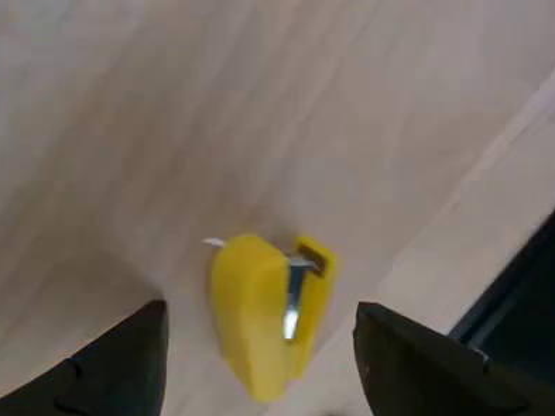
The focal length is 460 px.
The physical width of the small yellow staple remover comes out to 2.5cm.
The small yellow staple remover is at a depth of 10.1cm.
